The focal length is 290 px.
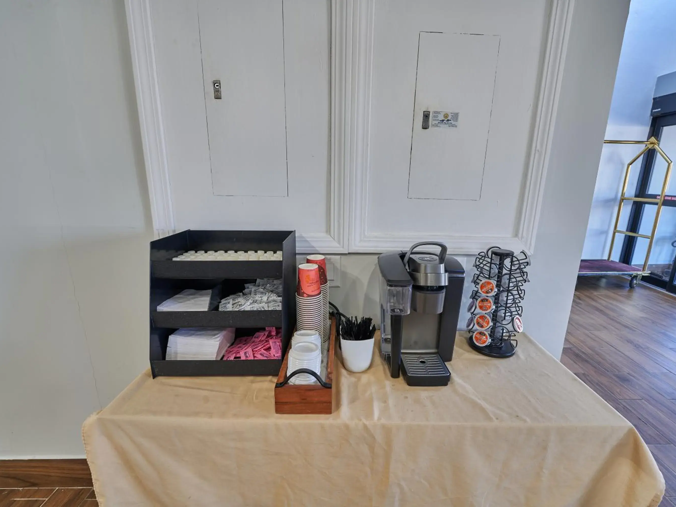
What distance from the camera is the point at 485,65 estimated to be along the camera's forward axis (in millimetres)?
947

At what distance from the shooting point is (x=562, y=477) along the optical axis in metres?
0.67

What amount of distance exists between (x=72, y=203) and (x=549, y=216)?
5.63 ft

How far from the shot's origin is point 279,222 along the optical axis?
1066mm

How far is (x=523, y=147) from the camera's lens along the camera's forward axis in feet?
3.30

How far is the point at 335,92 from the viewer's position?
95cm

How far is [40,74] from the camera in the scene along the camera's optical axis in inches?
38.7

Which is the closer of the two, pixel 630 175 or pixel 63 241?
pixel 63 241

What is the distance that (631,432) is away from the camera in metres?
0.64

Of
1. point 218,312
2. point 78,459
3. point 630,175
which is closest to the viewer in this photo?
point 218,312

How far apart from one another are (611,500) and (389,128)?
115 cm

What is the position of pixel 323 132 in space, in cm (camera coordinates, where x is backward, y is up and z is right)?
(-99, 41, -5)

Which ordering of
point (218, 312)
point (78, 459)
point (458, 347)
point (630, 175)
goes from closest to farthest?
point (218, 312) < point (458, 347) < point (78, 459) < point (630, 175)

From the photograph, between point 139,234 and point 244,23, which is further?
point 139,234

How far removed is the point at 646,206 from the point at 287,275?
5.13 metres

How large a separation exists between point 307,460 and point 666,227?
5301 millimetres

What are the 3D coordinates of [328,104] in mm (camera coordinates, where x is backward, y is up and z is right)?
(-974, 491, -28)

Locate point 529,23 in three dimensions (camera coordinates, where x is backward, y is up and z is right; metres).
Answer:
(-0.92, 0.74, 0.62)

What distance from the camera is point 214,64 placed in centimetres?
96

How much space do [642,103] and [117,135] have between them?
549 centimetres

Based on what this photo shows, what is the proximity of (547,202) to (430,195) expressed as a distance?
44 cm

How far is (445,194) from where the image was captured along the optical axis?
3.42 ft
